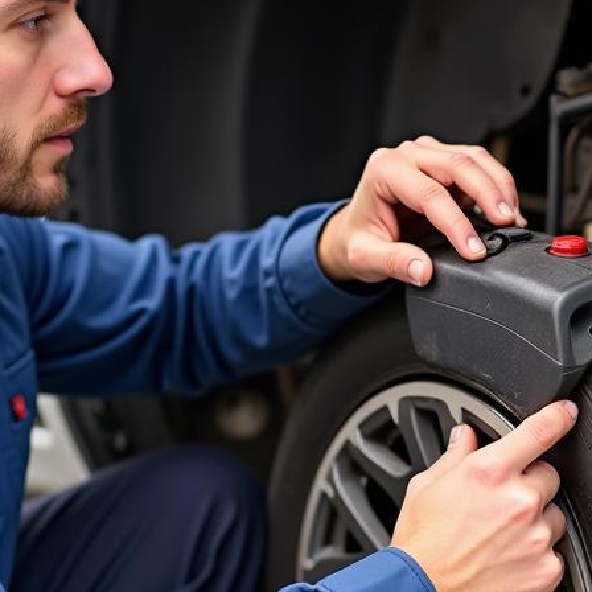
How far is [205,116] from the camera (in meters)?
1.67

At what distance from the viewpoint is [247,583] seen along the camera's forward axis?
1409mm

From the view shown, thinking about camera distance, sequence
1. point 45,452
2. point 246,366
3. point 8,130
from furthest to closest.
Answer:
1. point 45,452
2. point 246,366
3. point 8,130

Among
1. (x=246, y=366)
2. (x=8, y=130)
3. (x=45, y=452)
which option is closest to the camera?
(x=8, y=130)

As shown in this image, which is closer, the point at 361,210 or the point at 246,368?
the point at 361,210

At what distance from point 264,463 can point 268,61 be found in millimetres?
505

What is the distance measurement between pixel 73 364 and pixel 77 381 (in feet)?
0.15

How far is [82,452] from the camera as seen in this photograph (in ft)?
5.49

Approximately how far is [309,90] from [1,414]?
621mm

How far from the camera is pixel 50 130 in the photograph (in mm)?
1175

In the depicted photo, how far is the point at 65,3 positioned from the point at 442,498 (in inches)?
21.2

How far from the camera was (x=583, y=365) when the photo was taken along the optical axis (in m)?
0.98

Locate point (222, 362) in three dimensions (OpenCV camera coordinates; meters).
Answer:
(-0.08, 0.08, 1.52)

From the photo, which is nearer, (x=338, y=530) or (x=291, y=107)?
(x=338, y=530)

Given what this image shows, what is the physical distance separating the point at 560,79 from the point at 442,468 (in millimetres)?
475

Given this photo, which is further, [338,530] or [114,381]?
[114,381]

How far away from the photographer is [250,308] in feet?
4.69

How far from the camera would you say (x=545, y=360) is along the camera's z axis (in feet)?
3.25

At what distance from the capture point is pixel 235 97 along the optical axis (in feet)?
5.41

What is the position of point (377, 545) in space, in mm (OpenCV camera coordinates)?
(73, 223, 1202)

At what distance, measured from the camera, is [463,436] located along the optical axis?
3.41 ft

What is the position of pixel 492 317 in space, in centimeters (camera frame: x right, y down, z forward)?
(15, 2, 104)

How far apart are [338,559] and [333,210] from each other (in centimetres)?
34
